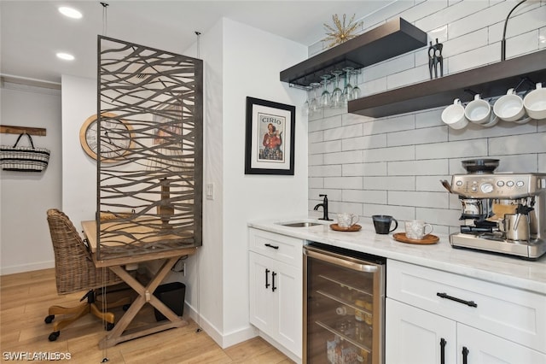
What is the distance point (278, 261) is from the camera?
6.81ft

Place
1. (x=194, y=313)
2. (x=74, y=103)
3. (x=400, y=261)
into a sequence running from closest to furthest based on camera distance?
(x=400, y=261)
(x=194, y=313)
(x=74, y=103)

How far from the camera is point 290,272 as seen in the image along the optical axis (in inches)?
77.7

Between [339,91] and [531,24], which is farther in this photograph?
[339,91]

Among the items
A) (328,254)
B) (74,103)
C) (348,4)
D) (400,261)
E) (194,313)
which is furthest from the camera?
(74,103)

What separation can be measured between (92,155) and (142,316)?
88.0 inches

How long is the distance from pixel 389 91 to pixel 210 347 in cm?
219

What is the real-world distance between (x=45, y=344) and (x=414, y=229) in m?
2.77

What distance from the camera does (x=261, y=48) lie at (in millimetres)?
2496

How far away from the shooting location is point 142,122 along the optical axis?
2381mm

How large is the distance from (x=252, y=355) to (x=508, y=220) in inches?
71.2

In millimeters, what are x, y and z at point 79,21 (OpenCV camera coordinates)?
(-1567, -1297, 2434)

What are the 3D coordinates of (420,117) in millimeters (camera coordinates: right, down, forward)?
(964, -422, 1966)

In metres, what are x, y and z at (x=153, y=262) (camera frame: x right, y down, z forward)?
(-1.41, 0.95, 3.53)

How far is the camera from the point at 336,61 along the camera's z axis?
221cm

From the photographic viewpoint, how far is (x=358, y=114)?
2.21 meters

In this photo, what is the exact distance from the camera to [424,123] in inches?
76.4

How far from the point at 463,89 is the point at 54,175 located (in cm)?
487

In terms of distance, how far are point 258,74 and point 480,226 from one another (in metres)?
1.88

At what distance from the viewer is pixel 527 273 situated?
3.50ft

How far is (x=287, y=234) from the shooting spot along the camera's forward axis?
77.8 inches

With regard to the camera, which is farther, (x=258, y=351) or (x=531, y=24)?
(x=258, y=351)

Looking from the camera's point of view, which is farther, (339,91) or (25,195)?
(25,195)
